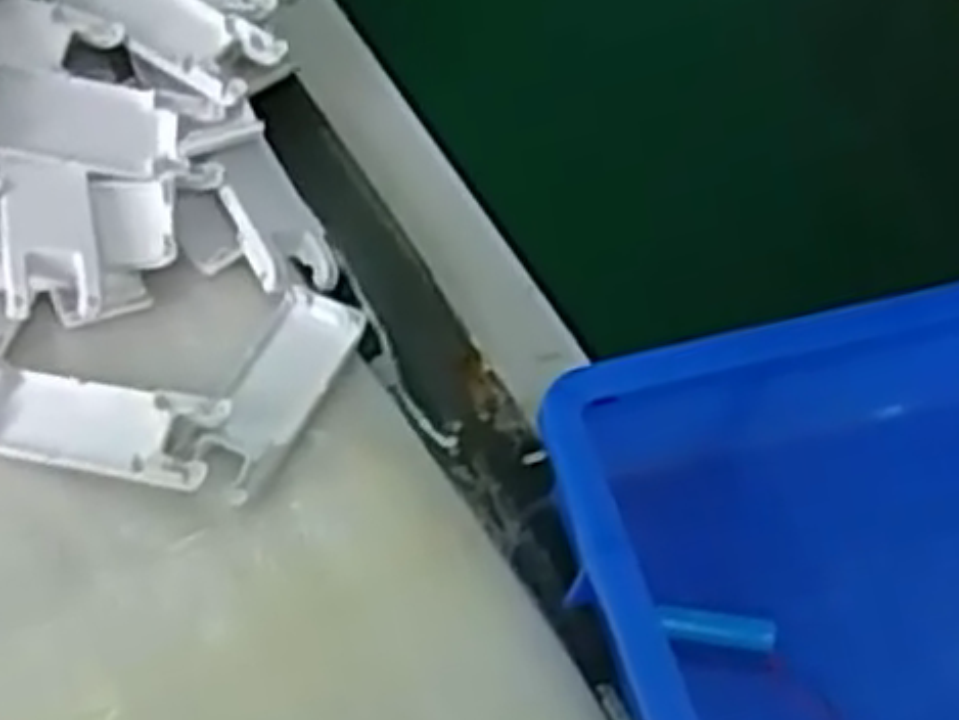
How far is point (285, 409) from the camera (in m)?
0.608
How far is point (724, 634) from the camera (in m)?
0.578
